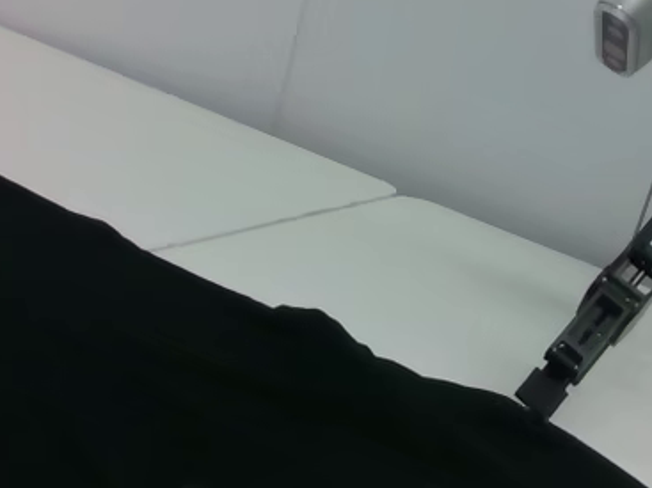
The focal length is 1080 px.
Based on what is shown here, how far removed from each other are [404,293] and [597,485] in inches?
9.41

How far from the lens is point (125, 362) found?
52.1 cm

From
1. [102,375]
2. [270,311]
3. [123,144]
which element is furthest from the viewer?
[123,144]

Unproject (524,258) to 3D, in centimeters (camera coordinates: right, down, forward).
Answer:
(16.5, 1.2, 89.6)

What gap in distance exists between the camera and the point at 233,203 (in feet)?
2.71

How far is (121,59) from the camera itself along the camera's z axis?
1.15 meters

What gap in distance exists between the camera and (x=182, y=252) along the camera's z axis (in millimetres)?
695

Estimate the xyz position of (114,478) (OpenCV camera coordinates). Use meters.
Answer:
(-0.082, 0.091, 0.429)

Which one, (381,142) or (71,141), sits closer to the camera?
(71,141)

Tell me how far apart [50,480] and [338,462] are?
0.13 meters

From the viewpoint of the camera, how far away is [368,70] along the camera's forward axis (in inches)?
40.33

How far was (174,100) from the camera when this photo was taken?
1106 millimetres

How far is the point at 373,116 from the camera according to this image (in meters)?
1.03

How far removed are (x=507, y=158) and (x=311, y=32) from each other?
0.758ft

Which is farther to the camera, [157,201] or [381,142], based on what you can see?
[381,142]

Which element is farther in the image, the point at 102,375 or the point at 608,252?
the point at 608,252

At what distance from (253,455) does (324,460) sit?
0.106 feet

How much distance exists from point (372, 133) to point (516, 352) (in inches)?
15.76

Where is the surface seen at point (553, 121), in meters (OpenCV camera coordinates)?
(0.201, -0.108, 0.949)

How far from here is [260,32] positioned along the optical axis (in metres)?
1.07

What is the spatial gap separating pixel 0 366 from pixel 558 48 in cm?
61.0

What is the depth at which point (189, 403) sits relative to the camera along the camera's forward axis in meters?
0.50

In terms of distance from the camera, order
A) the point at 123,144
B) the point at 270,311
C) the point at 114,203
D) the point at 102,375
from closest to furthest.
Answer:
the point at 102,375 → the point at 270,311 → the point at 114,203 → the point at 123,144
